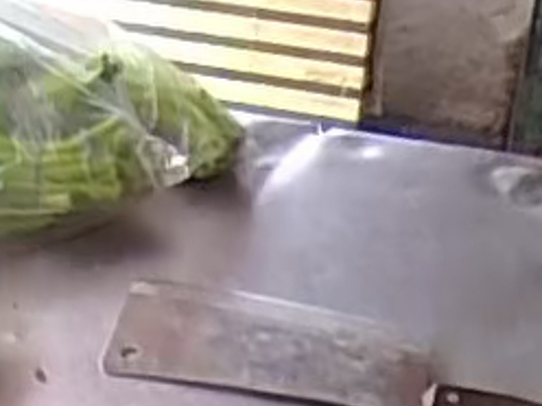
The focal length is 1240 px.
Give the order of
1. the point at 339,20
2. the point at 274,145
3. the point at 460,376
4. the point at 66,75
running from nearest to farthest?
the point at 460,376 → the point at 66,75 → the point at 274,145 → the point at 339,20

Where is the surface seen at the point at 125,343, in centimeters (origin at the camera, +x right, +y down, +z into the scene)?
(-10.0, 9.7, 85.6)

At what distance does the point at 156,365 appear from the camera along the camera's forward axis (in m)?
0.847

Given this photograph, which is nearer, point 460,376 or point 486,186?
point 460,376

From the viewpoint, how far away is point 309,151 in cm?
103.8

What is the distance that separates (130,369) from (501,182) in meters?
0.345

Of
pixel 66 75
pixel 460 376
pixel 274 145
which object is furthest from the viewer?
pixel 274 145

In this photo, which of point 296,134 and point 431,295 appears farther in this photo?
point 296,134

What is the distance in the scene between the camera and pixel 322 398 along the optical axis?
829 millimetres

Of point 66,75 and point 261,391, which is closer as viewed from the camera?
point 261,391

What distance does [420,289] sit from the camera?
2.983 feet

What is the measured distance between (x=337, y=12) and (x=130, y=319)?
75.5 centimetres

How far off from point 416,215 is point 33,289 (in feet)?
0.985

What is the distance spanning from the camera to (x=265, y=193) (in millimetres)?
990

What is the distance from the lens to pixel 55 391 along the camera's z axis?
84.4 centimetres

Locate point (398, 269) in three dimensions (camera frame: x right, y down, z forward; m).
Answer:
(0.095, 0.049, 0.927)

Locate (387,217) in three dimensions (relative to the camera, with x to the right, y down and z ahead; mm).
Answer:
(91, 11, 972)

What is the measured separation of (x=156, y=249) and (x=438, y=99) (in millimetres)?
1262

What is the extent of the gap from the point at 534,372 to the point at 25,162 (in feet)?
1.282

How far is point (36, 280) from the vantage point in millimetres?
904

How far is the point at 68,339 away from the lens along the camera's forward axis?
877mm

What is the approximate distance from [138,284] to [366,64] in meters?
0.735

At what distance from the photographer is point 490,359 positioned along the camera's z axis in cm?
84.6
